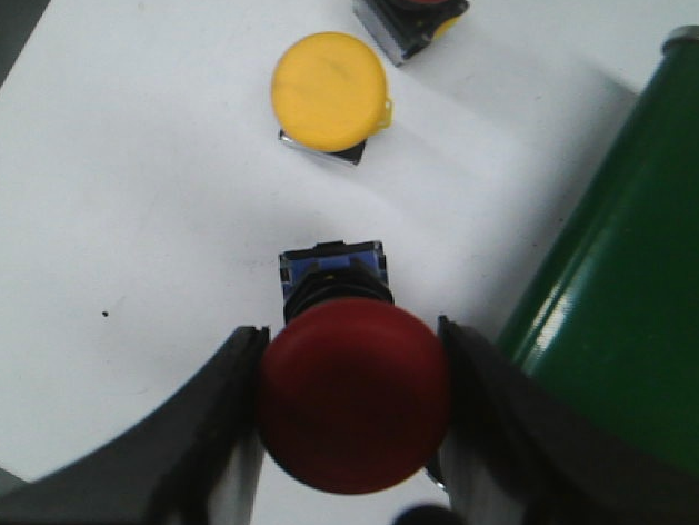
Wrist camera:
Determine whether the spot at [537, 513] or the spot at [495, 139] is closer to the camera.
spot at [537, 513]
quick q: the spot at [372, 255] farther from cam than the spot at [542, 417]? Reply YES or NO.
YES
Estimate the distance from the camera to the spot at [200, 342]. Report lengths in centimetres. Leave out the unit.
25.8
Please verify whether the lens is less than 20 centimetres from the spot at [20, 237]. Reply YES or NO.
NO
